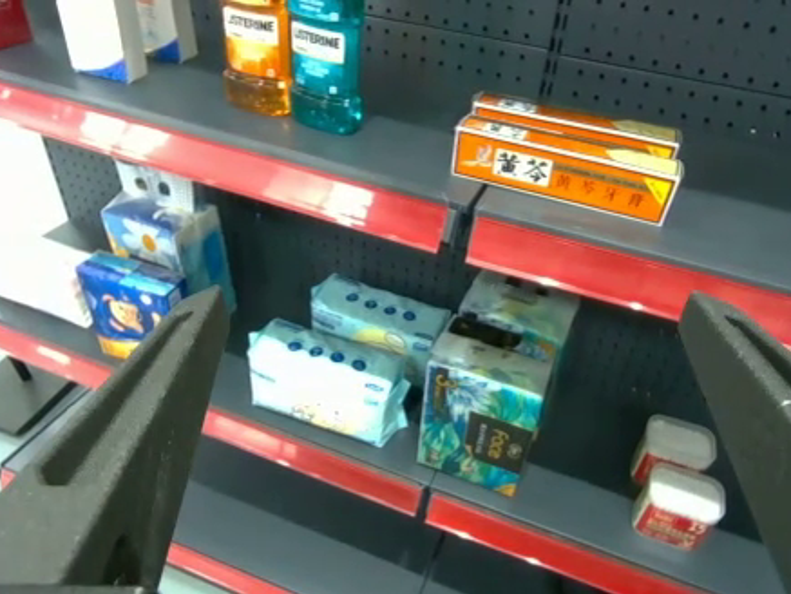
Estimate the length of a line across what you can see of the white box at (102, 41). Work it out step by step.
Real span ≈ 7.7 cm
Opposite edges: (66, 41), (142, 41)
Span in the image = 142 − 66 = 76 px
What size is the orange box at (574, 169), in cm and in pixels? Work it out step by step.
Real span ≈ 18.3 cm
Opposite edges: (457, 140), (673, 194)
Span in the image = √((673 − 457)² + (194 − 140)²) = 223 px
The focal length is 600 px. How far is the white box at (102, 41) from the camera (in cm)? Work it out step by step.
Depth = focal length × real span ÷ span in the image = 600 × 7.7 ÷ 76 = 60.8 cm
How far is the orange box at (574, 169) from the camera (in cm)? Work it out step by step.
Depth = focal length × real span ÷ span in the image = 600 × 18.3 ÷ 223 = 49.2 cm
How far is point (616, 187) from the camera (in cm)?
48.9
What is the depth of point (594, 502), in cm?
74.6
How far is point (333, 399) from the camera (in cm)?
75.0
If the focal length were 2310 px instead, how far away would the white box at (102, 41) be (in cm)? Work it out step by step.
Depth = focal length × real span ÷ span in the image = 2310 × 7.7 ÷ 76 = 234.0 cm
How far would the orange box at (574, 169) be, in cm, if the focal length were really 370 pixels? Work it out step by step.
Depth = focal length × real span ÷ span in the image = 370 × 18.3 ÷ 223 = 30.4 cm
